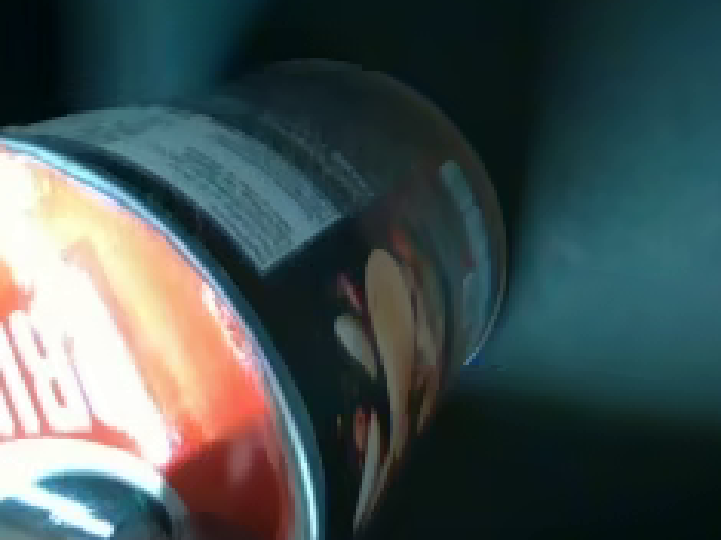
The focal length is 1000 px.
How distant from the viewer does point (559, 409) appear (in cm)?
18.2

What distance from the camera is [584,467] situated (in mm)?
183

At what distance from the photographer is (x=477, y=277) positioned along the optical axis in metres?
0.162

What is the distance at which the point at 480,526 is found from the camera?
192mm

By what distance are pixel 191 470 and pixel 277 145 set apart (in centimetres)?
4.5

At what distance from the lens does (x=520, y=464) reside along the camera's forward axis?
0.614 ft

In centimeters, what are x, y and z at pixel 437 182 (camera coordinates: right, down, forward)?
(1.1, -1.3, 15.2)

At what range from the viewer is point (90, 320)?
3.48 inches

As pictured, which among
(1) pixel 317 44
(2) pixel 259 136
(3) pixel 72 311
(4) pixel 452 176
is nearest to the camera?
(3) pixel 72 311

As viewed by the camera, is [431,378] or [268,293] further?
[431,378]

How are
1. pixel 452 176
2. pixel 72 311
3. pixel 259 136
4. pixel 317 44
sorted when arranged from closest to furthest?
pixel 72 311, pixel 259 136, pixel 452 176, pixel 317 44

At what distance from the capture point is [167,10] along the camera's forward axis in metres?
0.190

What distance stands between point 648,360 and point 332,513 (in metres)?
0.093

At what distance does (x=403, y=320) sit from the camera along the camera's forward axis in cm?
12.3

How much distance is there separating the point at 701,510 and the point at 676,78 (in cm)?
7.1

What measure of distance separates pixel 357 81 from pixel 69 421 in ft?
0.308

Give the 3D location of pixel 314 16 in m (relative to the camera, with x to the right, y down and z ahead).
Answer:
(-0.009, -0.046, 0.180)

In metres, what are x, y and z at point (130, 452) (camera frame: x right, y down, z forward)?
(-0.021, 0.017, 0.091)

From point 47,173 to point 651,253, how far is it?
0.366 ft

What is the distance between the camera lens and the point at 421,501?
0.642ft

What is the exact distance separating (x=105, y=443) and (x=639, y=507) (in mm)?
116

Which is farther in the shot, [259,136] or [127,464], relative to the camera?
[259,136]

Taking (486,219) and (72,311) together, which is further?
(486,219)
